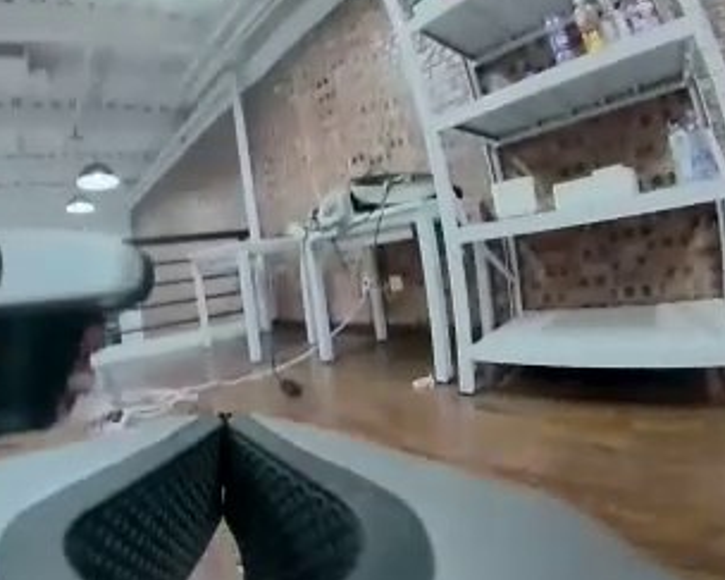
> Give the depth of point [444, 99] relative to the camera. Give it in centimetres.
185.9 centimetres
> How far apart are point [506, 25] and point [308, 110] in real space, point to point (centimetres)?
157.0 centimetres
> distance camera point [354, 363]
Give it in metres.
1.909 metres
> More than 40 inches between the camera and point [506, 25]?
Yes
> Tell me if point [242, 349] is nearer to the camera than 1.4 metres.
No
